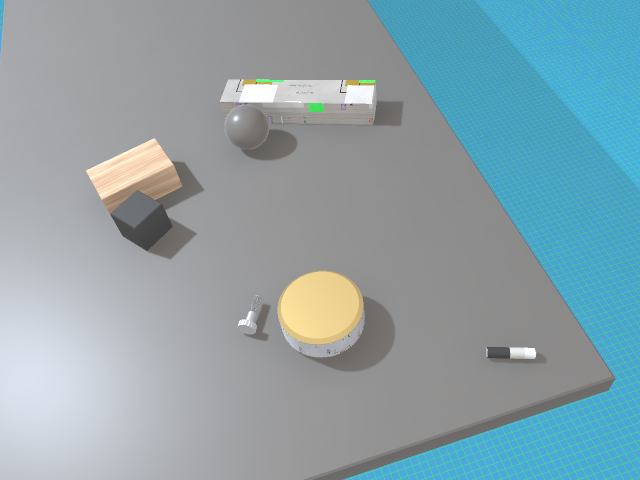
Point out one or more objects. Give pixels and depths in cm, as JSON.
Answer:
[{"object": "box", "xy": [305, 100], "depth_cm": 79.6}, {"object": "battery", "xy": [511, 352], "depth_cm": 57.9}]

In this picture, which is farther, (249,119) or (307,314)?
(249,119)

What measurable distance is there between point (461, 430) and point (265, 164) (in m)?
0.403

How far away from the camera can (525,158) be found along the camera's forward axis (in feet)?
6.120

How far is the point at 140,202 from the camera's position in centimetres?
70.6

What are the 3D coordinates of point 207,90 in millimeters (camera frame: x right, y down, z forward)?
(-162, -215, 891)

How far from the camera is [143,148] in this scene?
768 millimetres

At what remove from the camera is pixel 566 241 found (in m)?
1.663

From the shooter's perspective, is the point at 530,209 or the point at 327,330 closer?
the point at 327,330

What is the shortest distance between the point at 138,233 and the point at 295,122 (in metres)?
0.262

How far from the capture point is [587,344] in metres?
0.587

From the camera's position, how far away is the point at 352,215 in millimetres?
716

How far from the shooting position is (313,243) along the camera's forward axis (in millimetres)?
697

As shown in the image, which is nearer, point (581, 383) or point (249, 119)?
point (581, 383)

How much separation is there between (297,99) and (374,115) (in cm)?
10.3

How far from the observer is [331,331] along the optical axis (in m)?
0.585

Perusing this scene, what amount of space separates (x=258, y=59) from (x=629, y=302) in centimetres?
113.2

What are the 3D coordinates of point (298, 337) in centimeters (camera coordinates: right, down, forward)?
(-2.0, 9.2, 58.7)
